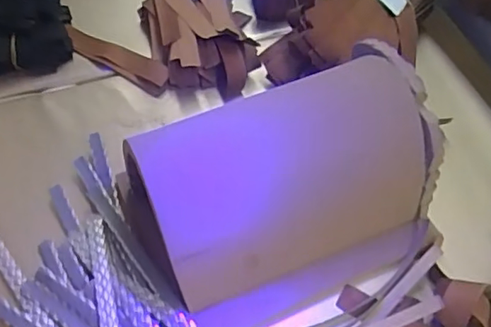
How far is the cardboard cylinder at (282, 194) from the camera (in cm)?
38.9
